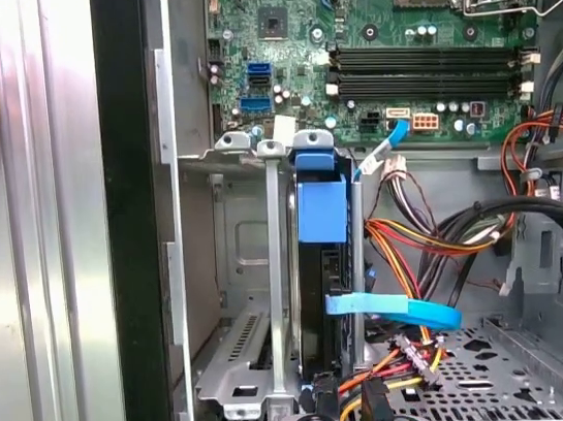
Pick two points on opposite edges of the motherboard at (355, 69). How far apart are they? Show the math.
Physical size ≈ 23.8 cm
Edge pixels: (209, 69), (530, 69)
Apparent size = 530 − 209 = 321 px
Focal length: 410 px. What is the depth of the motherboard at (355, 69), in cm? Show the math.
Depth = focal length × physical size ÷ apparent size = 410 × 23.8 ÷ 321 = 30.4 cm
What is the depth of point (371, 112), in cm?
30.3
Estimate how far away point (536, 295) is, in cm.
31.6
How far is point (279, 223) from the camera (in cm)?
18.6
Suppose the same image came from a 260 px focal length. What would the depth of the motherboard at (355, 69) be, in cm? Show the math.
Depth = focal length × physical size ÷ apparent size = 260 × 23.8 ÷ 321 = 19.3 cm
